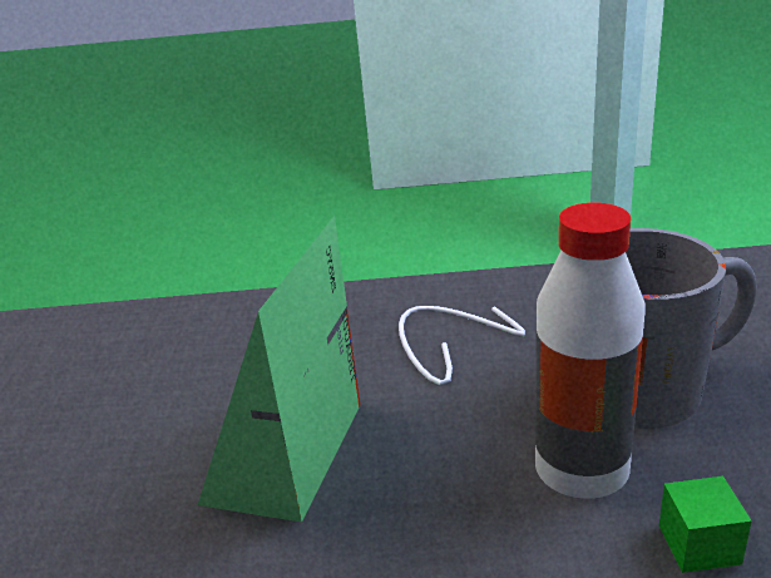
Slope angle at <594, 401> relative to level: 90 deg
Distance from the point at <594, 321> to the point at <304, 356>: 0.14 meters
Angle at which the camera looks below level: 30 deg
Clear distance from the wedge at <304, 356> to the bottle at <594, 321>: 0.11 meters
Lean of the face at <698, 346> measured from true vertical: 2 deg
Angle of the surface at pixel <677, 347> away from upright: 1 deg
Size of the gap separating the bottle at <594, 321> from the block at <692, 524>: 0.03 meters
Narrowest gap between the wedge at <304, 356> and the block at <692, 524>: 0.17 meters
